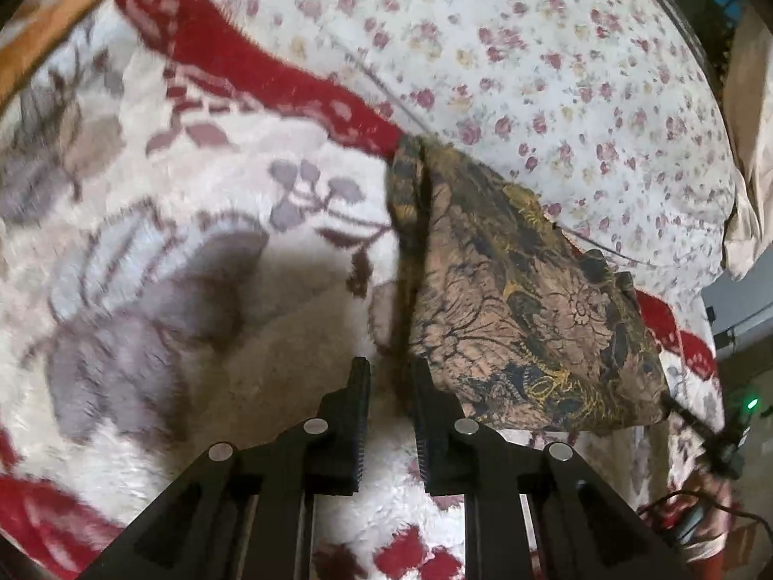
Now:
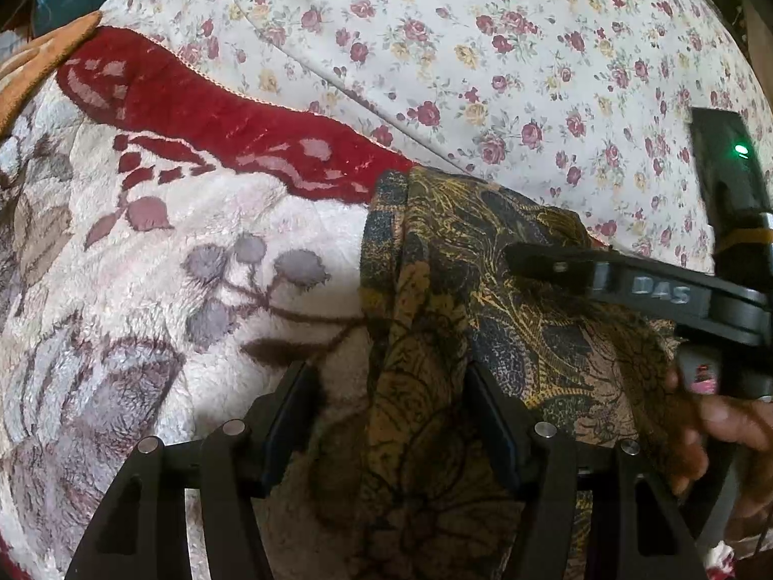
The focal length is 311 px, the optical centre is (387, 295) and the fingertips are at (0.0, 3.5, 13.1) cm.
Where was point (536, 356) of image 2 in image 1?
[505, 266]
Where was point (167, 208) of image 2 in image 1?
[226, 133]
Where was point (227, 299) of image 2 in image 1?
[295, 201]
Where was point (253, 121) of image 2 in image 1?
[285, 78]
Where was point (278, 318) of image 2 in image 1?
[335, 217]
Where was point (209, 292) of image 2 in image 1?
[286, 193]
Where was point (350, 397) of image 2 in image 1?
[387, 271]
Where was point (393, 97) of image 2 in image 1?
[400, 80]
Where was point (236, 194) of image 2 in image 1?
[291, 131]
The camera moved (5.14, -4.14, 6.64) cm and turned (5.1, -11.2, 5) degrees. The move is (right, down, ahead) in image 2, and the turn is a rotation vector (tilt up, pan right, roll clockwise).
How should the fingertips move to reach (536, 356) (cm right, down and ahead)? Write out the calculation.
Same point in image 1: (505, 266)
Lens distortion: too large to triangulate
Estimated depth ≈ 12.9 cm
Right of the camera ≈ 6.8 cm
Down from the camera ≈ 2.8 cm
Offset = (right, down, depth) − fingertips = (6.8, 2.8, 12.9) − (0.0, 3.5, 13.1) = (6.8, -0.7, -0.2) cm
Between the fingers? no
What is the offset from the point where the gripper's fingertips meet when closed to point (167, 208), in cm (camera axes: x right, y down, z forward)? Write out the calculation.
Same point in image 1: (226, 133)
Lens distortion: too large to triangulate
Estimated depth ≈ 16.3 cm
Right of the camera ≈ -14.7 cm
Down from the camera ≈ -5.8 cm
Offset = (right, down, depth) − fingertips = (-14.7, -5.8, 16.3) − (0.0, 3.5, 13.1) = (-14.7, -9.3, 3.2) cm
Between the fingers? no
